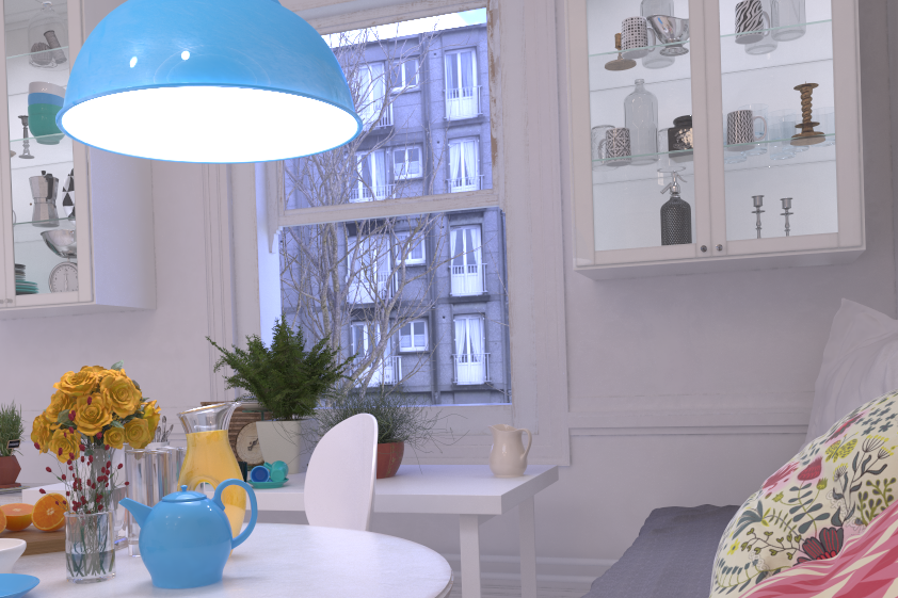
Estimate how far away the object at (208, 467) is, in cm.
162.4
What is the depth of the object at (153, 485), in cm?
168.4
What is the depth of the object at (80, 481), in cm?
147.5
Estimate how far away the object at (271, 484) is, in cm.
273.8
